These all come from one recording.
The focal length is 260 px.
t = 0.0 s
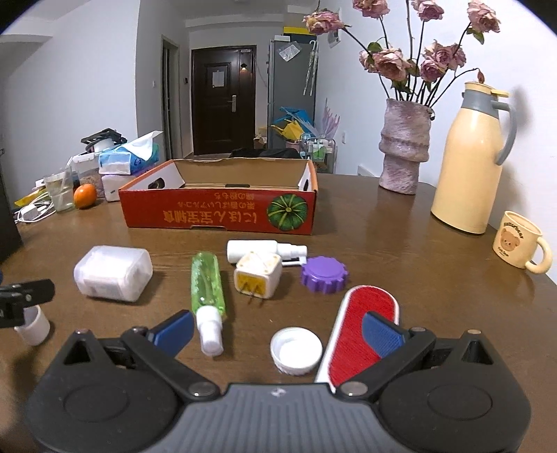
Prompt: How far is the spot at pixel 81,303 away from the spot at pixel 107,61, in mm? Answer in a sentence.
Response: The segment joining the spot at pixel 81,303 and the spot at pixel 107,61 has a length of 3059 mm.

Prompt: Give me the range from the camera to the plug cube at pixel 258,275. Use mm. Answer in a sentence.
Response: Looking through the camera, the plug cube at pixel 258,275 is about 257 mm away.

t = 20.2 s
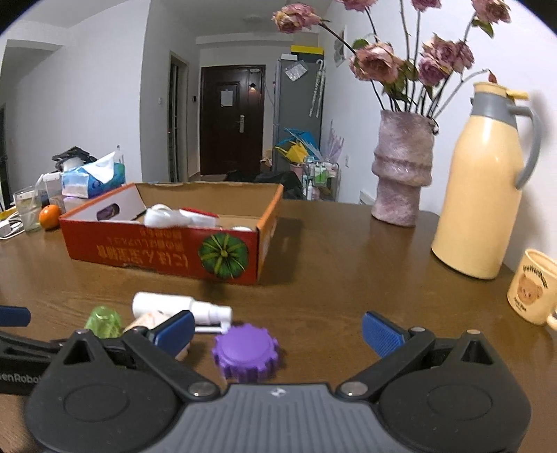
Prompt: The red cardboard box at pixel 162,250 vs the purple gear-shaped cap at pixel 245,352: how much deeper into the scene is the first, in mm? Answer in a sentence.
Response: From the camera, the red cardboard box at pixel 162,250 is more distant than the purple gear-shaped cap at pixel 245,352 by 99 mm.

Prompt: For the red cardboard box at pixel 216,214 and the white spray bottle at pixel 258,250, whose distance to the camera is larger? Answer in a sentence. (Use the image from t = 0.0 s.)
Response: Depth comparison of the red cardboard box at pixel 216,214 and the white spray bottle at pixel 258,250: the farther is the red cardboard box.

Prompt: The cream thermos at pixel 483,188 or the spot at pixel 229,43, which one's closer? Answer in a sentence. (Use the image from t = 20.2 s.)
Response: Between the cream thermos at pixel 483,188 and the spot at pixel 229,43, the nearer to the camera turns out to be the cream thermos at pixel 483,188.

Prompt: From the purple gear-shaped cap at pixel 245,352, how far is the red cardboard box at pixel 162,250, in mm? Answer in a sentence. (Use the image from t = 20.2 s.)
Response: Taking depth into account, the purple gear-shaped cap at pixel 245,352 and the red cardboard box at pixel 162,250 are 170 mm apart.

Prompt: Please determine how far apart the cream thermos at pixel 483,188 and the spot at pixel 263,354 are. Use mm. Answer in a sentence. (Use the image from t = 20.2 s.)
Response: Measured point to point, the cream thermos at pixel 483,188 and the spot at pixel 263,354 are 366 mm apart.

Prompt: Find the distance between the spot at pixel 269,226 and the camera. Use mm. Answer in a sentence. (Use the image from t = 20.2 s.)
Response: The depth of the spot at pixel 269,226 is 330 mm.

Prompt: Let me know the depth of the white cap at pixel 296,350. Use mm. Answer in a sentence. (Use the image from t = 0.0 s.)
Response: The depth of the white cap at pixel 296,350 is 199 mm.

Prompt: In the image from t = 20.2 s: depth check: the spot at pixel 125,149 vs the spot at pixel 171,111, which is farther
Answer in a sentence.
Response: Out of the spot at pixel 125,149 and the spot at pixel 171,111, the one further from the camera is the spot at pixel 171,111.

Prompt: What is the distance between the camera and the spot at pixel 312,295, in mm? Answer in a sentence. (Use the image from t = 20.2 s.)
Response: The depth of the spot at pixel 312,295 is 290 mm.

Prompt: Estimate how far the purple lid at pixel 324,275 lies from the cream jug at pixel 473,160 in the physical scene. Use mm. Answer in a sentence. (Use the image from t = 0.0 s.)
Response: Going straight from the cream jug at pixel 473,160 to the purple lid at pixel 324,275 covers 388 mm.

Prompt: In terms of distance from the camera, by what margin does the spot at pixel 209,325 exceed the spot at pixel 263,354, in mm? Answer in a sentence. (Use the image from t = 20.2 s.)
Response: Seen from the camera, the spot at pixel 209,325 lies further off than the spot at pixel 263,354 by about 39 mm.

